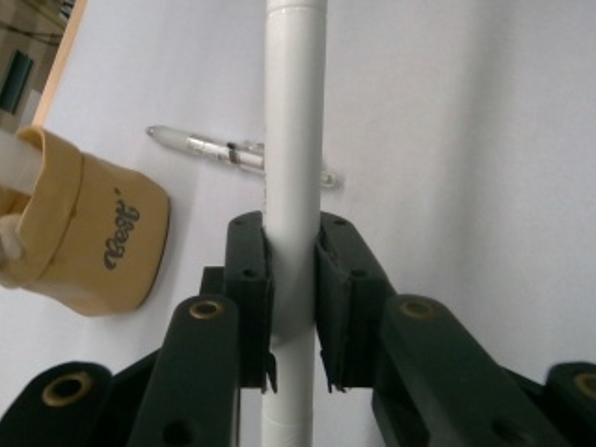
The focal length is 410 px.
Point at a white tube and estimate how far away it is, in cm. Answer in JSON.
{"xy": [293, 140], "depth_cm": 8.3}
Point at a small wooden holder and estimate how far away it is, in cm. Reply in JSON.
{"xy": [86, 239], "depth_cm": 18.8}
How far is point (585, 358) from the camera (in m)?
0.11
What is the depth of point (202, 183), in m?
0.23
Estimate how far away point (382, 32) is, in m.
0.18
